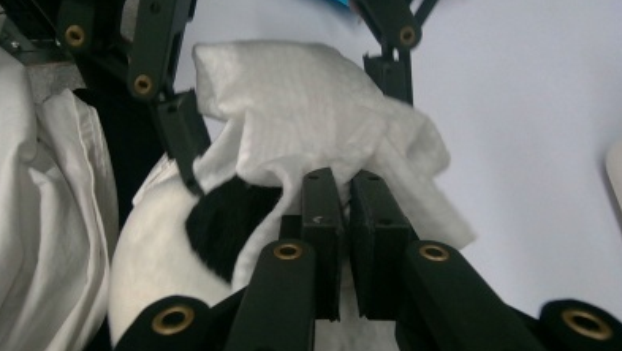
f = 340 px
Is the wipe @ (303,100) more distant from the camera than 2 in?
yep

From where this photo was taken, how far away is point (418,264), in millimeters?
~66 mm

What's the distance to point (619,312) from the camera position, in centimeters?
~23.2 cm

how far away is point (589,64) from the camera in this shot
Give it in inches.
~13.1 in

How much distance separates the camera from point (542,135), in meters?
~0.294 m

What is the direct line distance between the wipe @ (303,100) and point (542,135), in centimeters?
~27.1 cm

